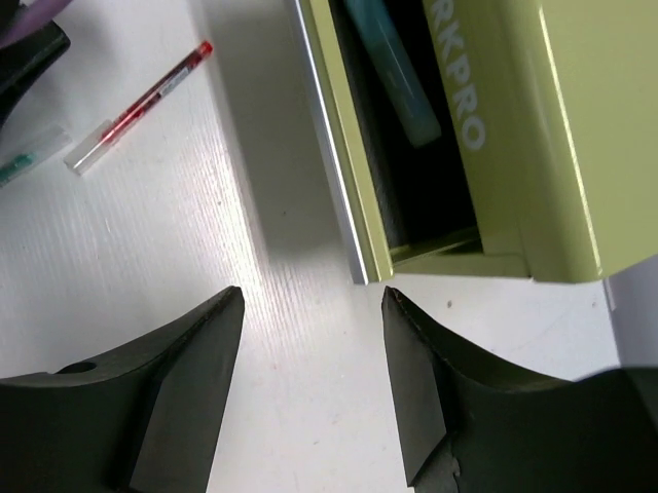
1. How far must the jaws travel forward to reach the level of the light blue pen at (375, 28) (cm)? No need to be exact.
~21 centimetres
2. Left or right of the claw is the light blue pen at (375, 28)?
Right
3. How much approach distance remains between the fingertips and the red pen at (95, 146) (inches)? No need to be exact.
~6 inches
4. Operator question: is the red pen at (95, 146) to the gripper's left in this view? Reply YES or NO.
YES
